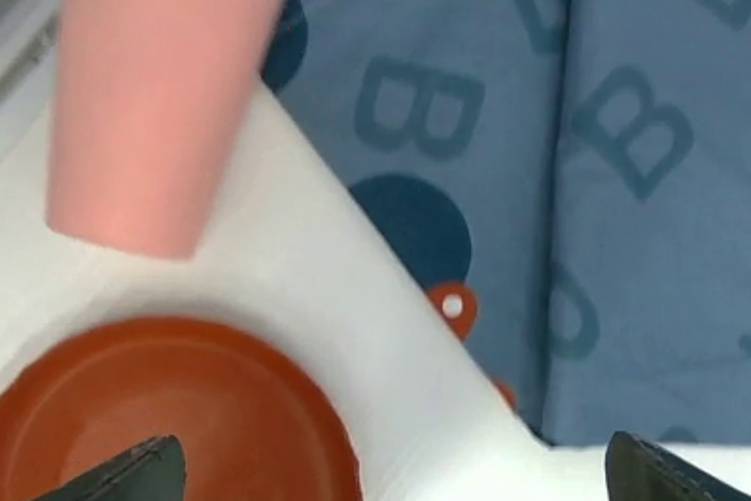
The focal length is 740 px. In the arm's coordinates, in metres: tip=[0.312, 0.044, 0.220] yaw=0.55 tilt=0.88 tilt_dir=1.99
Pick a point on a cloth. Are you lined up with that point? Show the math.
Cloth: at (663, 138)
Going straight down, the gripper lands at: (330, 398)
Error right in the picture ≈ 0.158 m
Error up in the picture ≈ 0.124 m
Picture right, in the arm's axes = (cos(yaw), sin(yaw)) = (cos(0.55), sin(0.55)) = (0.853, 0.523)
Picture up, in the arm's axes = (-sin(yaw), cos(yaw)) = (-0.523, 0.853)
Move = error right × picture right + error up × picture up = 0.158 × (0.853, 0.523) + 0.124 × (-0.523, 0.853) = (0.070, 0.188) m
New position = tip + move = (0.312, 0.044) + (0.070, 0.188) = (0.382, 0.232) m
Distance to move = √(0.070² + 0.188²) = 0.201 m
Lined up (within 0.02 m)? 0.201 ≥ 0.02, so no
